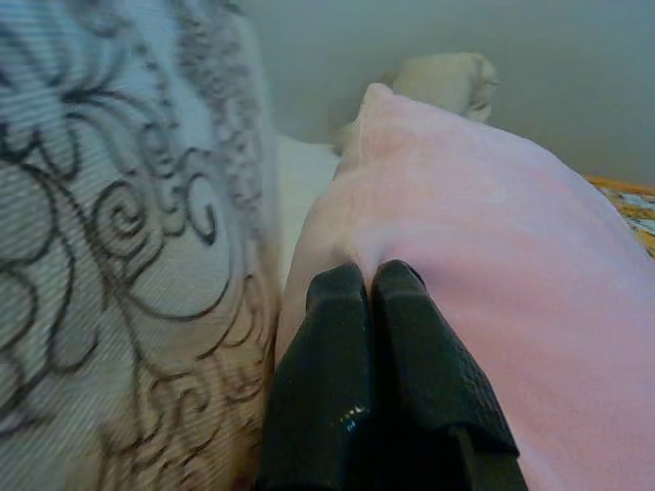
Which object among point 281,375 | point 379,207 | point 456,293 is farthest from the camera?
point 379,207

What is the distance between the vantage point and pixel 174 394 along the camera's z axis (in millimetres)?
93

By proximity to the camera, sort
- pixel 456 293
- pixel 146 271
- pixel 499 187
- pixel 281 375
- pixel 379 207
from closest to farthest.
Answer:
pixel 281 375 → pixel 146 271 → pixel 456 293 → pixel 379 207 → pixel 499 187

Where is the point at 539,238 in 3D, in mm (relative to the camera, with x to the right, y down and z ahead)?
(70, -2, 140)

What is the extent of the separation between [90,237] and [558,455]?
0.322 ft

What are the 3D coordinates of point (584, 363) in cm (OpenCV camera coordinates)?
(6.2, 2.9, 10.2)

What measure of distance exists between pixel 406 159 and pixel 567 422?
0.365 ft

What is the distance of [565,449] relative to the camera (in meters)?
0.082

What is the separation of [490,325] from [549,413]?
0.076 ft

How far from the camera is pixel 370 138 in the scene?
0.184 metres

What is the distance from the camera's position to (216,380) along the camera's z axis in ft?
0.348

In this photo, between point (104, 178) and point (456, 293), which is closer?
point (104, 178)

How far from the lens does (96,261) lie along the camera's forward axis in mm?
78

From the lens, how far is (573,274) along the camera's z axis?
12.9cm

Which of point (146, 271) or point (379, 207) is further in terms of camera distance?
point (379, 207)

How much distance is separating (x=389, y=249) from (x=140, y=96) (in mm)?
71

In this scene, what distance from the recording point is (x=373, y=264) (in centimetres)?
10.1

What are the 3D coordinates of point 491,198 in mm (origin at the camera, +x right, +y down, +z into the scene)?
(59, -17, 154)

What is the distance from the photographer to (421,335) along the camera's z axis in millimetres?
65

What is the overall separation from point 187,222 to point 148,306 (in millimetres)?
24

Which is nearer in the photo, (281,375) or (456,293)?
(281,375)

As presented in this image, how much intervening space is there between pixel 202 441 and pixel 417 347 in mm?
65

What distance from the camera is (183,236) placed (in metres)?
0.101
